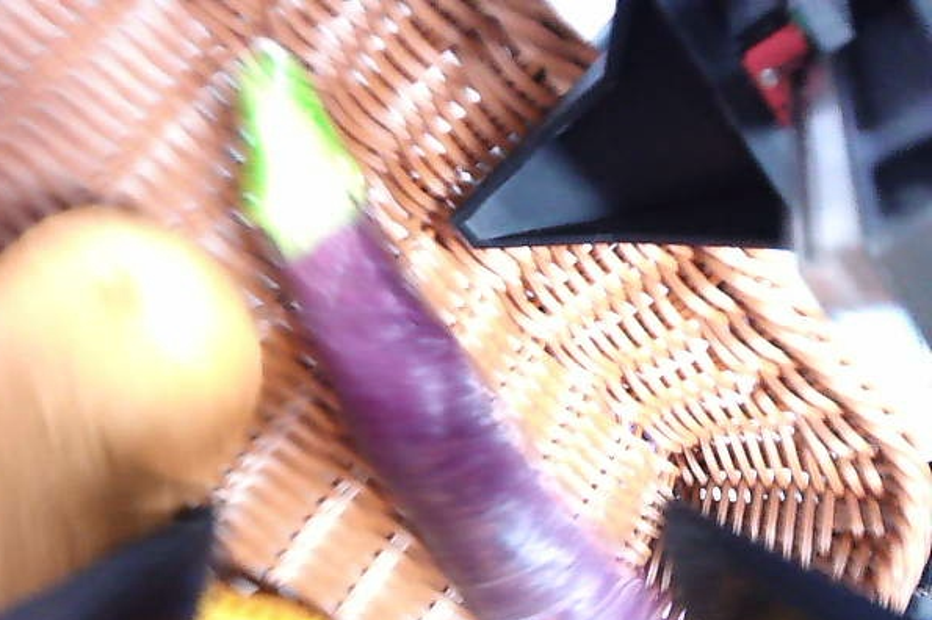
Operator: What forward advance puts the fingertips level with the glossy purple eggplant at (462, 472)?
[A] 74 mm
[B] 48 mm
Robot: B
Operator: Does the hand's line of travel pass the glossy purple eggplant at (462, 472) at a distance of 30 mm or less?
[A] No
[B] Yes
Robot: B
